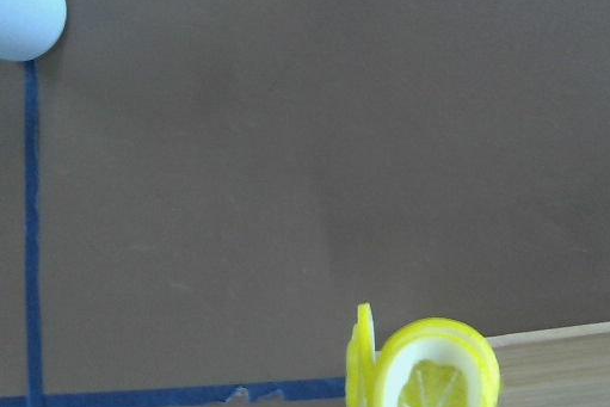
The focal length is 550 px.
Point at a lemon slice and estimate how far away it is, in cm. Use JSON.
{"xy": [436, 371], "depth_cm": 14.3}
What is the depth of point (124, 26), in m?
0.33
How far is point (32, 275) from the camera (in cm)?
32.4
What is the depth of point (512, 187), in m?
0.28
